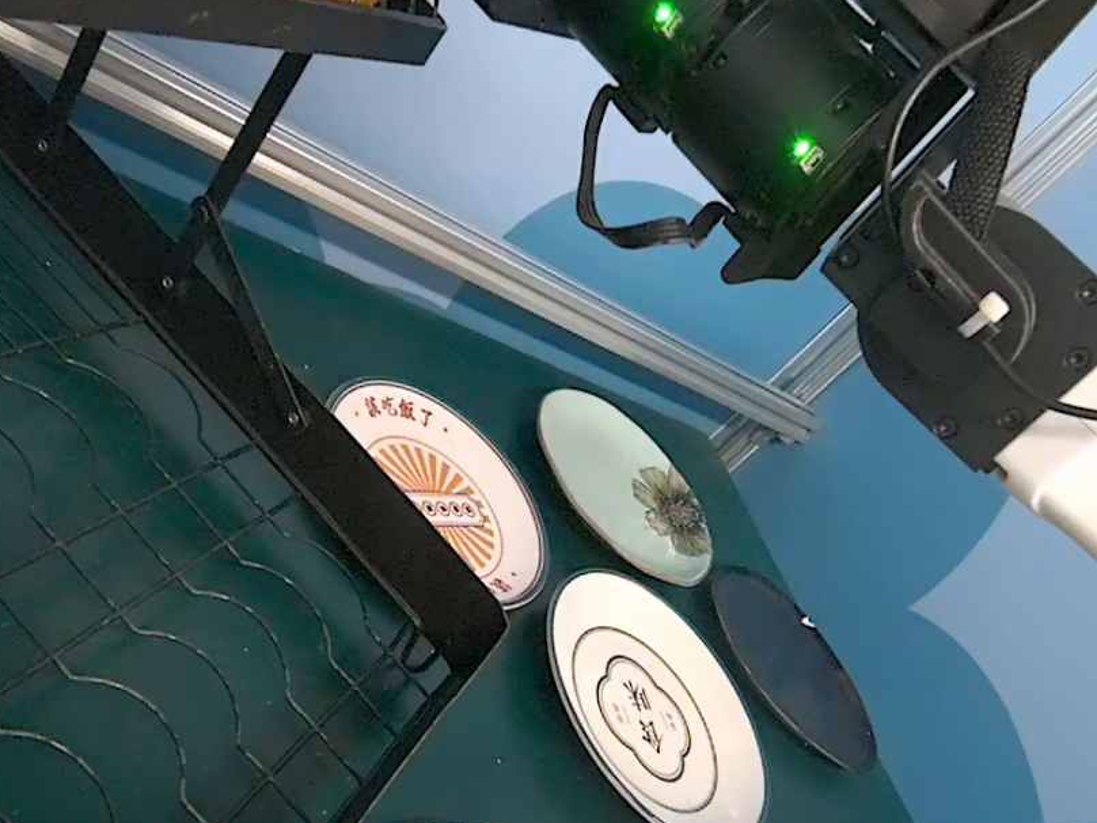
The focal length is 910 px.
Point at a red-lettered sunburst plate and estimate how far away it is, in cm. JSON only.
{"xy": [456, 477], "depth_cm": 63.0}
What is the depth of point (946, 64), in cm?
24.2
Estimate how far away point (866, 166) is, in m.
0.256
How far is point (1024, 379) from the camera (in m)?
0.247
